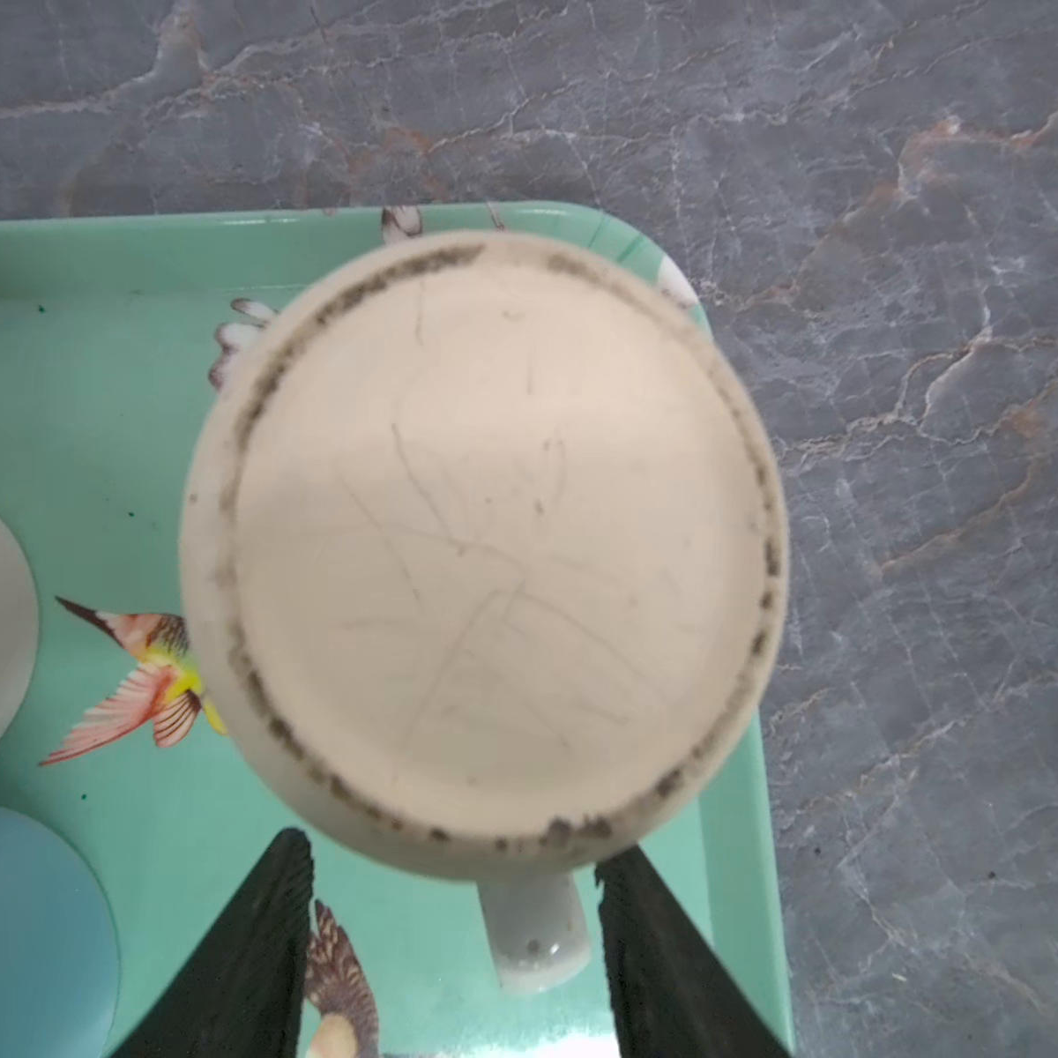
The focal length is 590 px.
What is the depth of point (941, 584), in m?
0.179
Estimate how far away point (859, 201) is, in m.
0.187
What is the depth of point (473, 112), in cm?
17.8
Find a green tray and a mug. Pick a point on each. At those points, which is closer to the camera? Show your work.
Green tray: at (3, 358), depth ≈ 15.7 cm
Mug: at (484, 519), depth ≈ 6.8 cm
Depths: 6.8 < 15.7
Answer: mug
